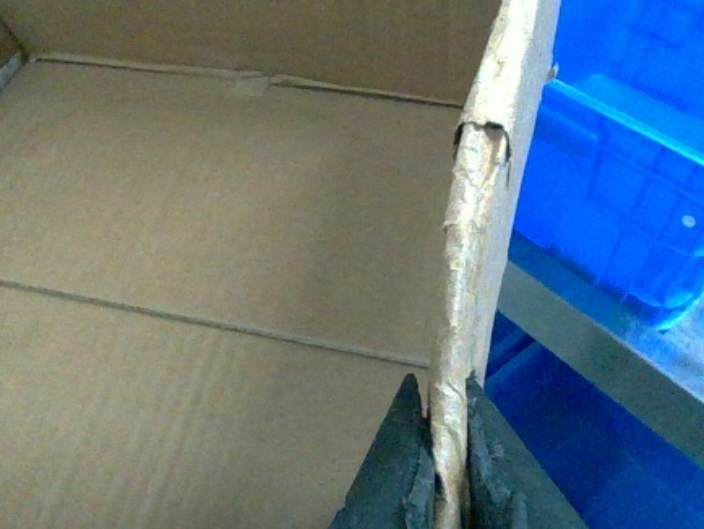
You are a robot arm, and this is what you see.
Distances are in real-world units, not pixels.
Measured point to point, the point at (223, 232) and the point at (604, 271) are 36.5 centimeters apart.
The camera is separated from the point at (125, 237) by 32.1 centimeters.
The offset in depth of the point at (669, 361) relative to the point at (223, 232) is 17.2 centimeters.
